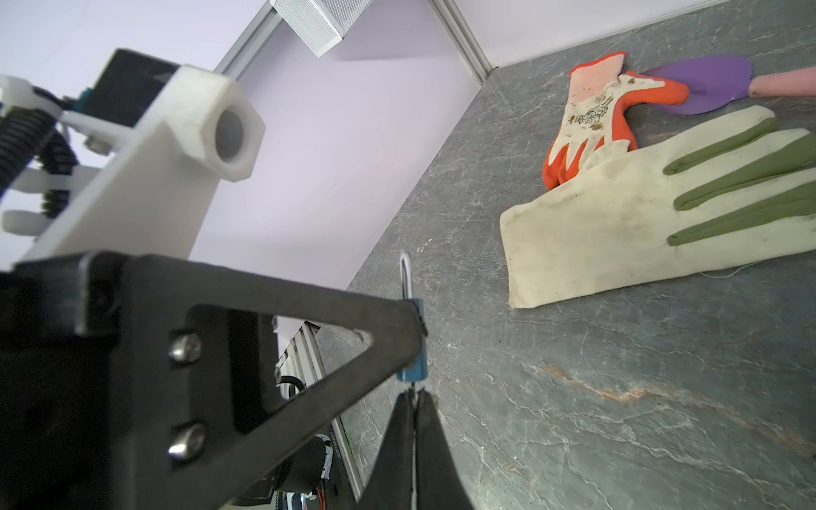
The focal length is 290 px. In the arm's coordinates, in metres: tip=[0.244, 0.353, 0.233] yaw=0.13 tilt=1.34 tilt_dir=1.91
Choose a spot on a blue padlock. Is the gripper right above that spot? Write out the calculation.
Blue padlock: pixel (413, 372)
Spot straight below the gripper: (409, 409)
Offset right in the picture ≈ 0.009 m
Offset up in the picture ≈ 0.007 m
Picture right, in the arm's axes = (cos(yaw), sin(yaw)) = (cos(0.13), sin(0.13)) = (0.992, 0.130)
Picture up, in the arm's axes = (-sin(yaw), cos(yaw)) = (-0.130, 0.992)
Move = offset right × picture right + offset up × picture up = 0.009 × (0.992, 0.130) + 0.007 × (-0.130, 0.992) = (0.008, 0.008) m
New position = tip + move = (0.244, 0.353) + (0.008, 0.008) = (0.252, 0.361) m
Length of the move = √(0.008² + 0.008²) = 0.011 m
Lined up (within 0.02 m)? 0.011 < 0.02, so yes
